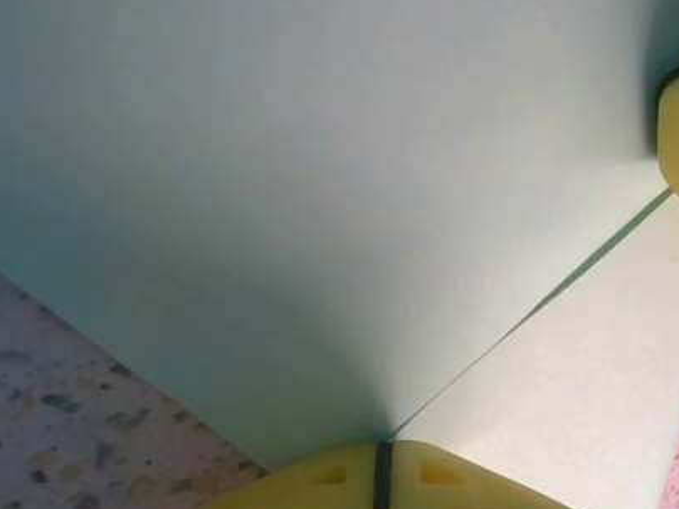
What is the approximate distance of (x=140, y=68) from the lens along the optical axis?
62mm

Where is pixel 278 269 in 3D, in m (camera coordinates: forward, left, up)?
(0.076, 0.007, -0.002)

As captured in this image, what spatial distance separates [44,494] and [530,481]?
7.5cm

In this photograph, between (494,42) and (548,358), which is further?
(548,358)

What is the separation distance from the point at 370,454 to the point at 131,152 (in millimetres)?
47

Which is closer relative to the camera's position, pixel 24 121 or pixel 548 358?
pixel 24 121

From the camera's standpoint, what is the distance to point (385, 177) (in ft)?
0.251

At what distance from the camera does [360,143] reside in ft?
0.242

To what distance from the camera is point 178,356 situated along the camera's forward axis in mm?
75

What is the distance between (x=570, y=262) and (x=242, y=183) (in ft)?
0.166

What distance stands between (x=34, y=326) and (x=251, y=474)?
1.35 inches

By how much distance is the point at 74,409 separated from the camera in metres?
0.073

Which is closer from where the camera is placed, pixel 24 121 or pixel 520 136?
pixel 24 121

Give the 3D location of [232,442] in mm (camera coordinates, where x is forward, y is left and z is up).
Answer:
(83, 13, -23)

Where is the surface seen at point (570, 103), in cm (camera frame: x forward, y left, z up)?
(8.3, -3.0, 2.0)

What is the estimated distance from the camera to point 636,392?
4.42 inches

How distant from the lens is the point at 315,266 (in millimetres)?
78

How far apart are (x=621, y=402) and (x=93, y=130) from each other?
0.312 feet

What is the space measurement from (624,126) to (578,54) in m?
0.014

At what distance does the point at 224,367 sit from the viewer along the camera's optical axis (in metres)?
0.078

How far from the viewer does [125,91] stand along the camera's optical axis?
0.205 feet
